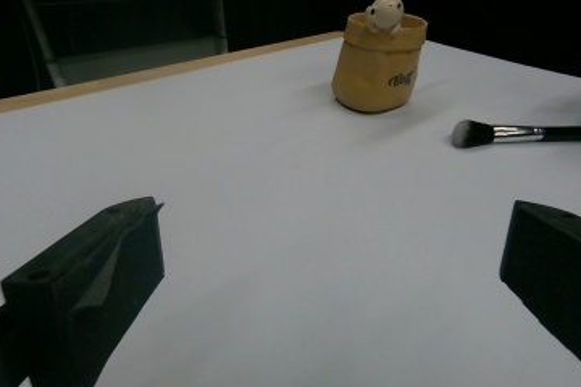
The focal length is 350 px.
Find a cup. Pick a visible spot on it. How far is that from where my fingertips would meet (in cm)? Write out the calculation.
Where the fingertips would meet: pixel (325, 217), depth ≈ 11.4 cm
Cup: pixel (376, 66), depth ≈ 31.5 cm
Forward = object depth − fingertip depth = 31.5 − 11.4 = 20.1 cm
Right of the fingertips ≈ 6.3 cm
Down from the fingertips ≈ -12.2 cm
Straight-line distance = √(forward² + right² + down²) = √(20.1² + 6.3² + (-12.2)²) = 24.3 cm
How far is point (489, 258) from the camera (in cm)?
20.0
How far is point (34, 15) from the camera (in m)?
1.256
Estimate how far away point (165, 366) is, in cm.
14.6
